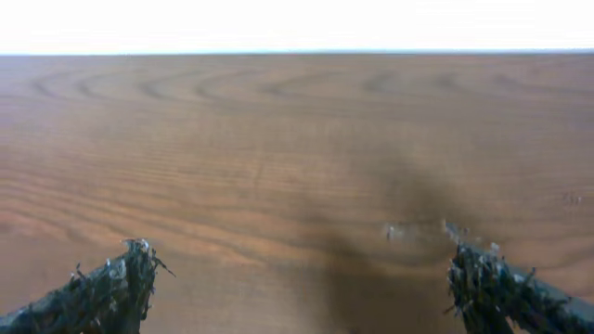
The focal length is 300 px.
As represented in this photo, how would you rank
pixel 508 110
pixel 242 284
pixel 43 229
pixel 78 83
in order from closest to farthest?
pixel 242 284
pixel 43 229
pixel 508 110
pixel 78 83

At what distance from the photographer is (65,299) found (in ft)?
0.206

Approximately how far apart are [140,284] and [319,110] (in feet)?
1.051

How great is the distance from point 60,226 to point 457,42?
0.543 metres

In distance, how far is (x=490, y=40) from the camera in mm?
420

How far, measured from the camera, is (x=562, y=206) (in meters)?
0.268

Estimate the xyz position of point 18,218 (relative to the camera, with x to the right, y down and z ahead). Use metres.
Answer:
(-0.290, 0.056, 0.313)

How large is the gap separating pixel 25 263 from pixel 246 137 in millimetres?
245

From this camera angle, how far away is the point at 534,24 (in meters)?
0.397

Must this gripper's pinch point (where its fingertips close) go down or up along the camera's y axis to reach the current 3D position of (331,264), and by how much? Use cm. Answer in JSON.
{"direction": "down", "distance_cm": 4.9}

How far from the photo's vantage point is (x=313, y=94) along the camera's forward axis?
405mm

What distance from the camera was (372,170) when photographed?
31.4cm

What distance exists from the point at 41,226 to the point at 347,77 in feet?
1.308

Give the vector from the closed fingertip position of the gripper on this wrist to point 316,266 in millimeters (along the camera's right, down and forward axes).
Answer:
(19, 50, 158)

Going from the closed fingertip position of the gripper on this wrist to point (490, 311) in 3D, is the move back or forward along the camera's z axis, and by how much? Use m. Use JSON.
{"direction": "back", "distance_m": 0.017}

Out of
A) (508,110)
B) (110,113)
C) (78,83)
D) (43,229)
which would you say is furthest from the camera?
(78,83)

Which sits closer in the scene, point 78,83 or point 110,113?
point 110,113

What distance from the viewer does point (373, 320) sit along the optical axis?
0.732ft

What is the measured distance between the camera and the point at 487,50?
0.431 metres

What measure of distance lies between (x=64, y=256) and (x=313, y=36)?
0.414m

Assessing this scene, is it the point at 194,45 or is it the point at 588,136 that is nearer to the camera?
the point at 588,136

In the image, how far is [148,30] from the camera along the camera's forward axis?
0.493m

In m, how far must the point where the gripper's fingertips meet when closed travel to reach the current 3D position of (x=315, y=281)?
0.163

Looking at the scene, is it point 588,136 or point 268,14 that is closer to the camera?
point 588,136

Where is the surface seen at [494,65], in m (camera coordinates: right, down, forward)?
(0.275, -0.138, 0.411)

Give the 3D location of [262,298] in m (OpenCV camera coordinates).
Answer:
(-0.026, 0.106, 0.240)

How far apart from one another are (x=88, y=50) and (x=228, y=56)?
275 mm
